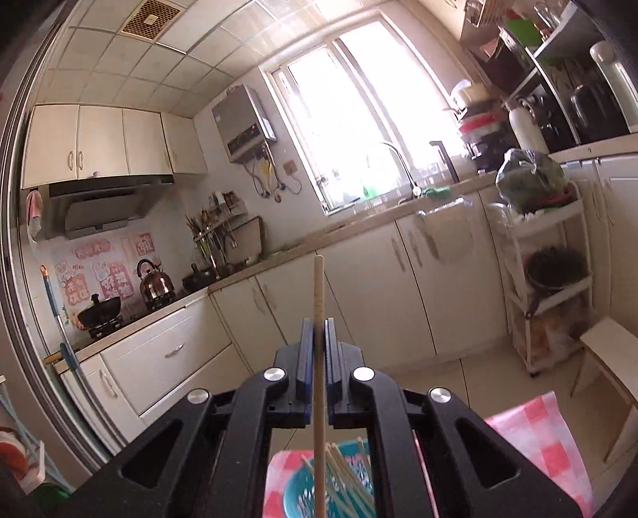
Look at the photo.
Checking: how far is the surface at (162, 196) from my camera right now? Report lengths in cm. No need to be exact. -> 144cm
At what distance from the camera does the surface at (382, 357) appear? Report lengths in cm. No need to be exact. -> 111cm
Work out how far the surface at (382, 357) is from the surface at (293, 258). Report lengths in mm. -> 639mm
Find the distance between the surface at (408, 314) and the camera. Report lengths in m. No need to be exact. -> 1.01m
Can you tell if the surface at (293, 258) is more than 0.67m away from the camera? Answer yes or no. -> yes
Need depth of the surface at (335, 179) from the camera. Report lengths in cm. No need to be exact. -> 157cm
